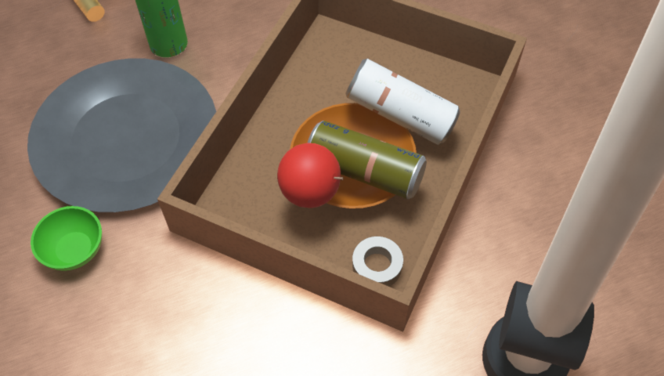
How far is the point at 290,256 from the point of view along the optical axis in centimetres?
81.1

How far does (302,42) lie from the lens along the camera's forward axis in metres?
1.060

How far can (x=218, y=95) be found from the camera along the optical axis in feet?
3.335

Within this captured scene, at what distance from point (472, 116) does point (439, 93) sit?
55 millimetres

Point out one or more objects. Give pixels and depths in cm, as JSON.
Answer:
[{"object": "plate", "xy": [117, 133], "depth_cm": 98.0}, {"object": "can", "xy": [402, 102], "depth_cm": 90.7}]

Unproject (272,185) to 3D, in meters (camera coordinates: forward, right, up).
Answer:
(0.939, -0.074, 0.003)

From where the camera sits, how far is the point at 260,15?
1.092 m

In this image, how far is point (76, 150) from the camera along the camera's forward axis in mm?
967

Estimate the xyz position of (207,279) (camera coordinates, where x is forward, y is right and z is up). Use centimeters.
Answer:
(87.7, -14.3, -10.5)

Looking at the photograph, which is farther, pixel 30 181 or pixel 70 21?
pixel 70 21

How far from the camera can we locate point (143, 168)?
3.124ft

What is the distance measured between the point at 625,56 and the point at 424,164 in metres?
0.380

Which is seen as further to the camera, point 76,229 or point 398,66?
point 398,66

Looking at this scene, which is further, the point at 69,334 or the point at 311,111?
the point at 311,111

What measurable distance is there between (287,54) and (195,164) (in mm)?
236

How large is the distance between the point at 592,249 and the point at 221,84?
1.920 feet

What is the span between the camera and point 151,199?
914 mm

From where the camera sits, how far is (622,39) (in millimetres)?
1065
